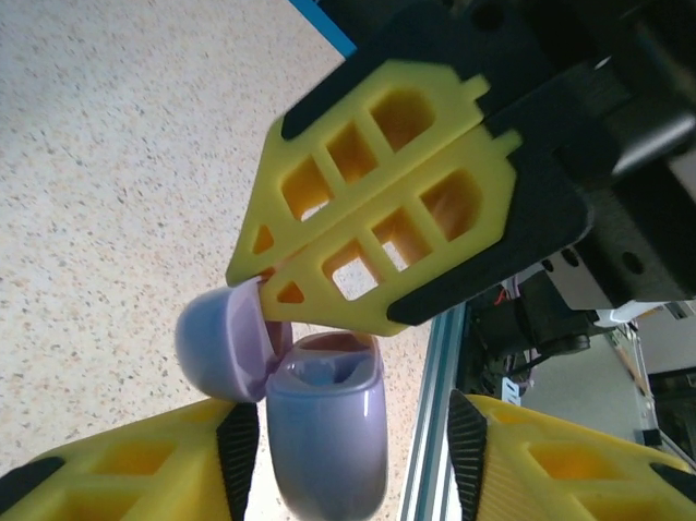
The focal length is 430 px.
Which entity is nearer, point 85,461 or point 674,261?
point 85,461

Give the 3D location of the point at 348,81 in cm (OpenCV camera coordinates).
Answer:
(0.0, -3.4, 8.0)

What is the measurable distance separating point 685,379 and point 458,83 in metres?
2.785

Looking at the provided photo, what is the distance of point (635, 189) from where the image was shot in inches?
3.52

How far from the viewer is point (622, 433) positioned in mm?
696

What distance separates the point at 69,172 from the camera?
0.290m

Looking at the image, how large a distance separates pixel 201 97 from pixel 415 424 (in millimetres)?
368

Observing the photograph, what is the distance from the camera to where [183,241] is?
326 mm

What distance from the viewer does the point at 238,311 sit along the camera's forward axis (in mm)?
76

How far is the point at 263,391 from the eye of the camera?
0.079 metres

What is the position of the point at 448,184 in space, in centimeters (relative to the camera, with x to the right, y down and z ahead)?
(1.9, -1.4, 8.0)

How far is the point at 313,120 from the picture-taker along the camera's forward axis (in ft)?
0.273

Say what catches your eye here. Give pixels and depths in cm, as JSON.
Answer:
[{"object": "lid", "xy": [218, 342], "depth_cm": 7.0}]

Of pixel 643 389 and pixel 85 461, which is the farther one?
pixel 643 389

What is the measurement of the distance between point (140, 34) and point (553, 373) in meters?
0.661

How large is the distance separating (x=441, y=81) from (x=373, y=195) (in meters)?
0.023

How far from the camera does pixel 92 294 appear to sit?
0.887 feet

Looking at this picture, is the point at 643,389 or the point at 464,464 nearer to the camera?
the point at 464,464
